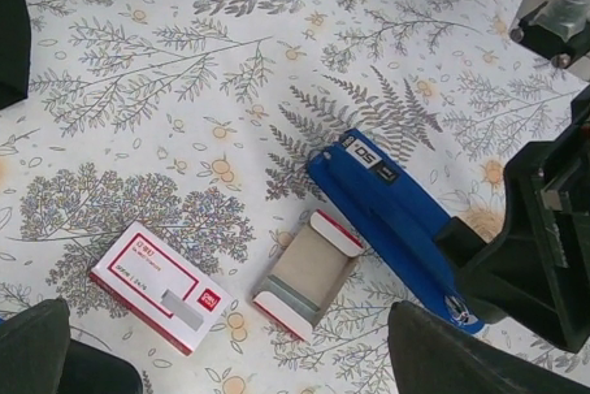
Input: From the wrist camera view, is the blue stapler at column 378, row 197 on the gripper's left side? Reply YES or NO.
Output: NO.
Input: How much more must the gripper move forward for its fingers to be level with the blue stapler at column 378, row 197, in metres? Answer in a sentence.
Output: The fingertips would come level with the blue stapler at column 378, row 197 after a forward move of 0.153 metres.
